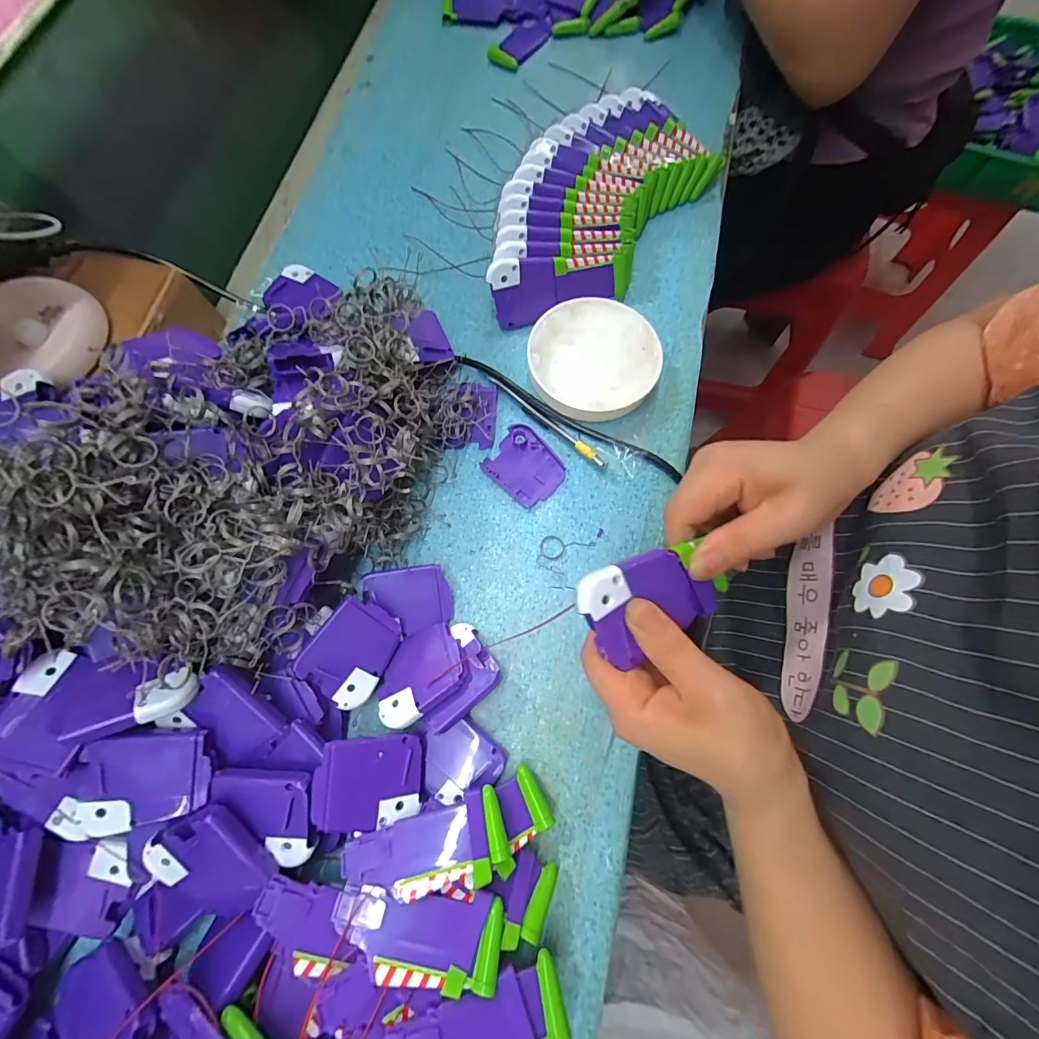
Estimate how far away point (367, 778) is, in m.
0.258
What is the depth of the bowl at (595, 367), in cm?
36.2
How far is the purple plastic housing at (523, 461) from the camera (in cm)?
35.1
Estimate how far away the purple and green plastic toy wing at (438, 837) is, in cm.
25.1
